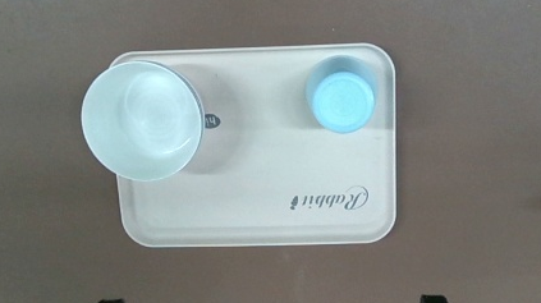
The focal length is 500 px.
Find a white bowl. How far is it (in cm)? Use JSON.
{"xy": [143, 119], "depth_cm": 52.2}
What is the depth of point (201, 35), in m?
0.523
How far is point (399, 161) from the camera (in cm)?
54.3
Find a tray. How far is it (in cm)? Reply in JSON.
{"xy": [265, 205], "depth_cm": 55.5}
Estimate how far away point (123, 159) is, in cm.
50.3
